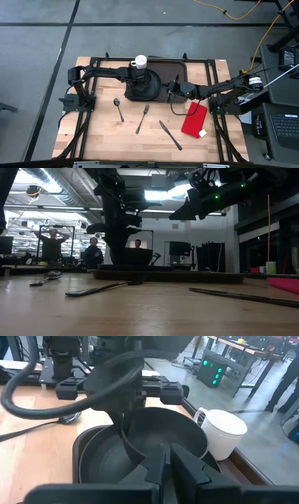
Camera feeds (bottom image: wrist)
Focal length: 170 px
How far am I from the plate at (99,461), measured at the fingertips, in centimetres? Answer in JSON. -> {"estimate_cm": 21.3}
